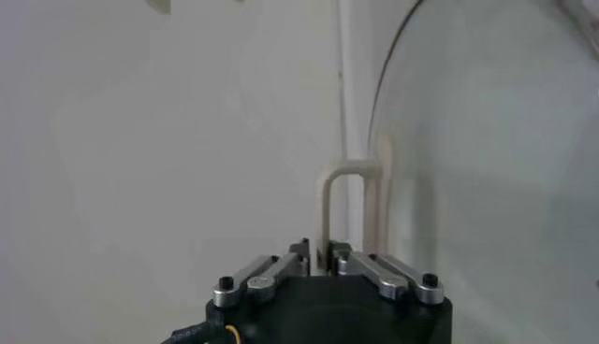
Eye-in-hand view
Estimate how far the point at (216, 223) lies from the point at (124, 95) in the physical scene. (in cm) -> Roughly 28 cm in a straight line.
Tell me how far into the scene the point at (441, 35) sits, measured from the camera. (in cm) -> 19 cm.
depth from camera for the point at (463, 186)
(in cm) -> 18 cm.
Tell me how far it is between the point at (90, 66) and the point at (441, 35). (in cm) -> approx 57 cm
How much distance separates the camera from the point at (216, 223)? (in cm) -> 58 cm.
